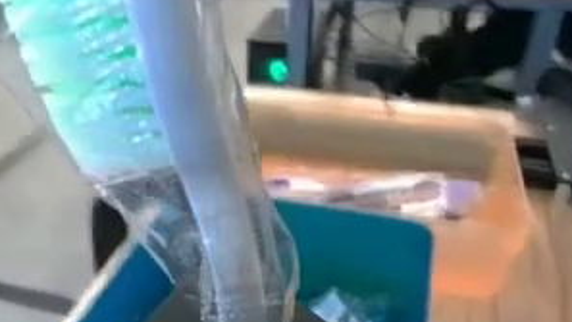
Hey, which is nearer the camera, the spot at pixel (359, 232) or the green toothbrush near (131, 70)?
green toothbrush near (131, 70)
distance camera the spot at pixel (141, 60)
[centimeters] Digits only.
7.2
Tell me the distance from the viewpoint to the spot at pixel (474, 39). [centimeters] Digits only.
233.0
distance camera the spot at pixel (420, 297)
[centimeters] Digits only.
39.7
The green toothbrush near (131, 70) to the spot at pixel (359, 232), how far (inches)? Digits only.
15.3
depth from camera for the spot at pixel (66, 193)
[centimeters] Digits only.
224.6
